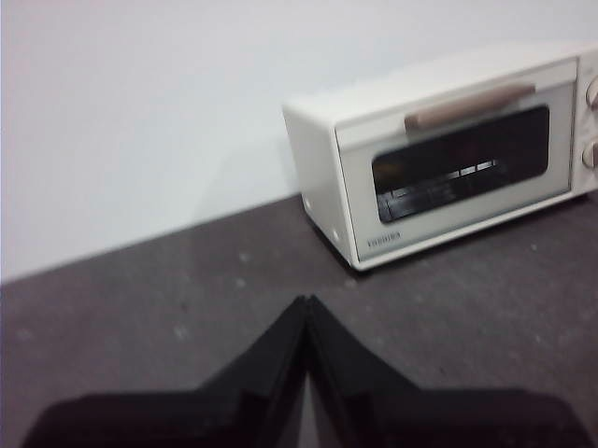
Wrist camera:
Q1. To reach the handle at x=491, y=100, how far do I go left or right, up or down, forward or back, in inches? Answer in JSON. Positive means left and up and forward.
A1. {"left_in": -7.2, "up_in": 1.5, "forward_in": 13.2}

